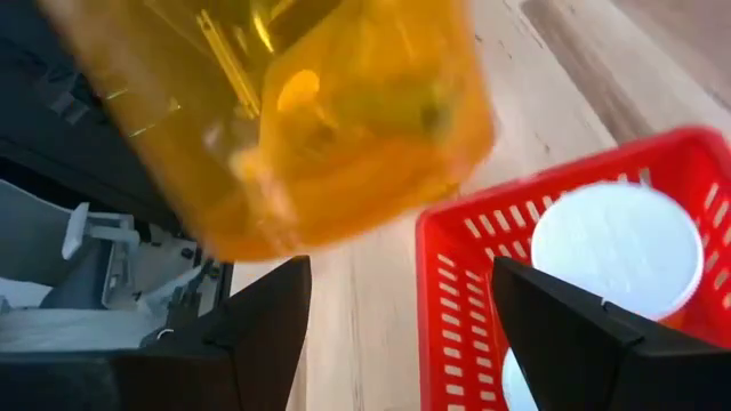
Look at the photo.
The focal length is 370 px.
To place the white cap @ 615,243 at the basket @ 475,228, the robot would have to move it horizontally to the left in the image.
versus the white cap @ 615,243, the basket @ 475,228 in camera depth: farther
